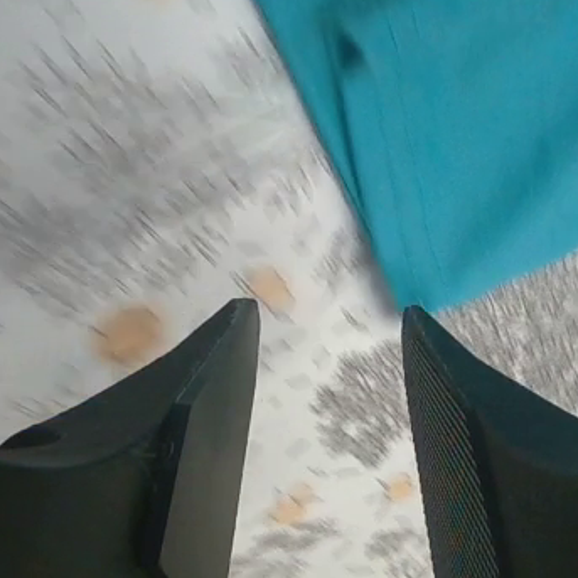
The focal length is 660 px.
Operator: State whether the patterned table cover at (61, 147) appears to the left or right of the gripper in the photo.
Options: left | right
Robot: left
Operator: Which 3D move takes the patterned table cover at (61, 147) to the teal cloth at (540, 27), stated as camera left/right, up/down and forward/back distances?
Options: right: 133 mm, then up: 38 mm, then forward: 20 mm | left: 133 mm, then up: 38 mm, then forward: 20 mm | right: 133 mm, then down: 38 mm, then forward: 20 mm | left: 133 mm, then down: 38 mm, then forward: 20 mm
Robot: right: 133 mm, then up: 38 mm, then forward: 20 mm
